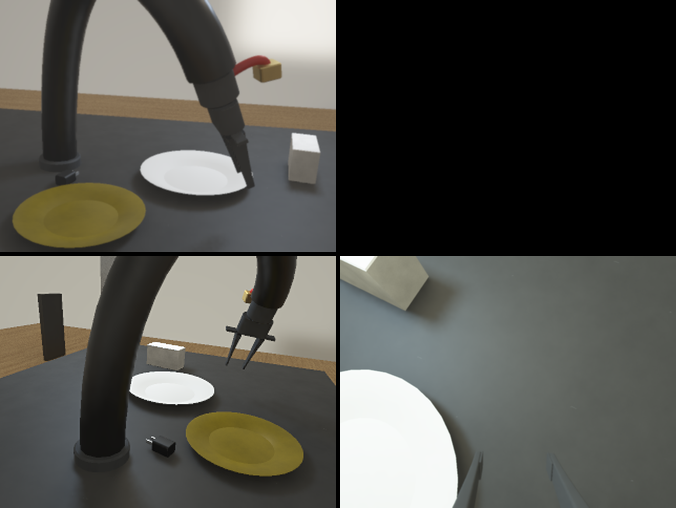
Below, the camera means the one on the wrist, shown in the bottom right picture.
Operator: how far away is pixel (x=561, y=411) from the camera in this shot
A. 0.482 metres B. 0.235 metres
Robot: B.
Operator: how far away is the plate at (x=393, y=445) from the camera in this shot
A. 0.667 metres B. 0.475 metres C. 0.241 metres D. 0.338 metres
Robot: C.
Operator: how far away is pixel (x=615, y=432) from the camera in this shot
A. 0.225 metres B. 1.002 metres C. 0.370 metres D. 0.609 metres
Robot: A.
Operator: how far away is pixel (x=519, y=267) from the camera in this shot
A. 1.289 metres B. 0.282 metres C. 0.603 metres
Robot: B.
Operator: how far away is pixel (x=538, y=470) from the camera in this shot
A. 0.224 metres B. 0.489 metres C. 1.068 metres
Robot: A.
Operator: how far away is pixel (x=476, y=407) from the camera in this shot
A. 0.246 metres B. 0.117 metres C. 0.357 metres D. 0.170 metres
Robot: A.
